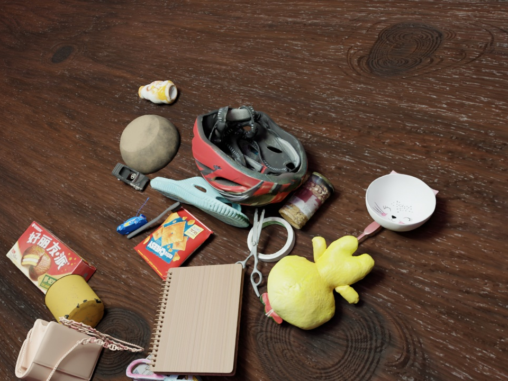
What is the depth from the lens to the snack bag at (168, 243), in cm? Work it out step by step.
Edges: (148, 264), (197, 219)
Physical size parallel to the image plane ~ 14.6 cm
Size in the image = sqrt((197 - 148)**2 + (264 - 219)**2) = 67 px
Focal length ~ 490 px
Distance from the camera = focal length * physical size / size in the image = 490 * 14.6 / 67 = 106.8 cm
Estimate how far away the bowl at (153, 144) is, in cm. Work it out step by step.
Edges: (119, 143), (179, 143)
Physical size parallel to the image plane ~ 15.5 cm
Size in the image = 179 - 119 = 60 px
Distance from the camera = focal length * physical size / size in the image = 490 * 15.5 / 60 = 126.6 cm
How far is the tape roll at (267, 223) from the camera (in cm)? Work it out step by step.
Edges: (247, 239), (295, 239)
Physical size parallel to the image plane ~ 9.6 cm
Size in the image = 295 - 247 = 48 px
Distance from the camera = focal length * physical size / size in the image = 490 * 9.6 / 48 = 98.0 cm
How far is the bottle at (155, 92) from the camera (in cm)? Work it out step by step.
Edges: (137, 92), (177, 92)
Physical size parallel to the image plane ~ 11.0 cm
Size in the image = 177 - 137 = 40 px
Distance from the camera = focal length * physical size / size in the image = 490 * 11.0 / 40 = 134.8 cm
